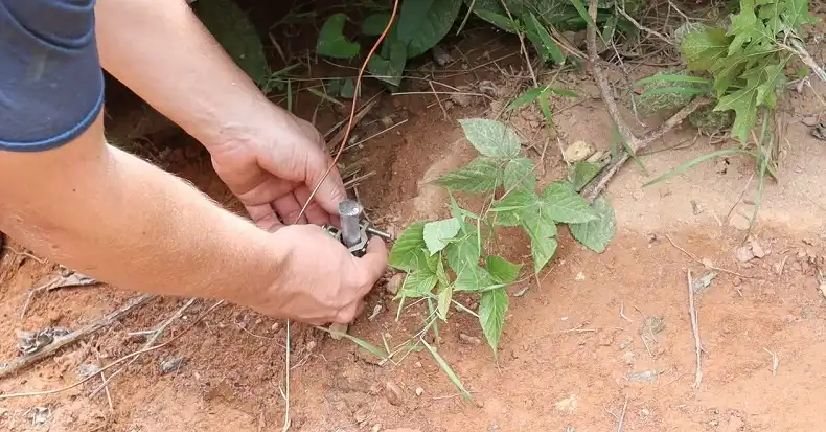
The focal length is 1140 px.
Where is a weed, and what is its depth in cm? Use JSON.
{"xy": [472, 233], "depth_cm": 103.6}
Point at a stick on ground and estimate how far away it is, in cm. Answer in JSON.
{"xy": [694, 331], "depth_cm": 101.7}
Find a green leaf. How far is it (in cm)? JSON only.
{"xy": [697, 162], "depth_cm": 106.2}
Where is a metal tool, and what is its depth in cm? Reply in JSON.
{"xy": [354, 228], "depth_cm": 111.7}
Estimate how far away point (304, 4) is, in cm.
133.5
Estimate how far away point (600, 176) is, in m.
1.090
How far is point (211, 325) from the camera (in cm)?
115.1
